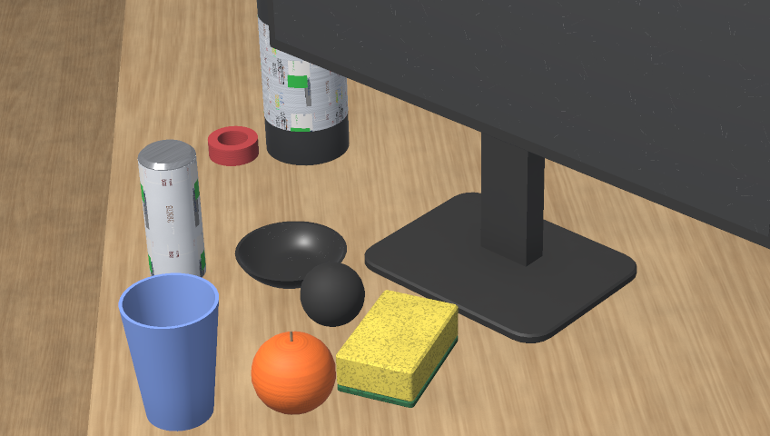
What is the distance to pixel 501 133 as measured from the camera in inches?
66.46

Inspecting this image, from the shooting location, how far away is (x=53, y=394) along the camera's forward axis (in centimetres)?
298.6

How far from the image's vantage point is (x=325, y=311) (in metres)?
1.661

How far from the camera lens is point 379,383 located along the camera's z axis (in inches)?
62.46

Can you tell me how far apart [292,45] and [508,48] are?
11.22 inches

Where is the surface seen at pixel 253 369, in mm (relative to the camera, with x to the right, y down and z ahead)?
(-110, 126, 1566)

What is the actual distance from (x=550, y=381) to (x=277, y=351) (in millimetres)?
242

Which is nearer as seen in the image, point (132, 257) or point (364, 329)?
point (364, 329)

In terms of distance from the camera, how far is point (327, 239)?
70.37 inches

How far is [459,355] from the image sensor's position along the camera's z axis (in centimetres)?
165.1

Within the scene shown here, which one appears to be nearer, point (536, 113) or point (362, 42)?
point (536, 113)

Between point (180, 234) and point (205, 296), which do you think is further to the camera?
point (180, 234)

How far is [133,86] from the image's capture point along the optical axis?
2.109 meters

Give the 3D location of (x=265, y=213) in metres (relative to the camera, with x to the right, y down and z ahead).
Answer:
(-0.119, -0.004, 1.865)

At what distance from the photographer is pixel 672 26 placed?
1501mm

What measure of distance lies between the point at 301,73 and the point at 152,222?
261 mm

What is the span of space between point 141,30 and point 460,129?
17.94 inches
